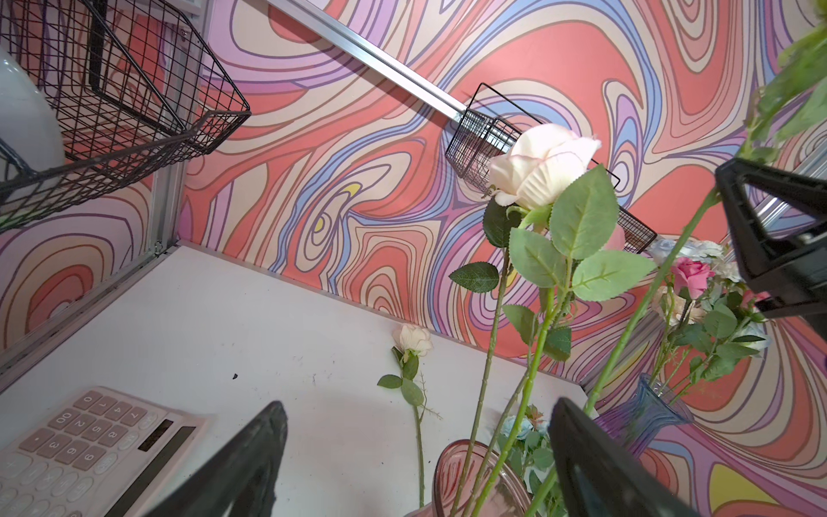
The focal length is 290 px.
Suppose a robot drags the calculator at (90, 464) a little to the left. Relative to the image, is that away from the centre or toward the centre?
Away from the centre.
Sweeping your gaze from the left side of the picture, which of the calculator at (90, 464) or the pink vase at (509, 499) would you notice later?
The pink vase.
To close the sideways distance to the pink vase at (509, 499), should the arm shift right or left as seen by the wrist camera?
Right.
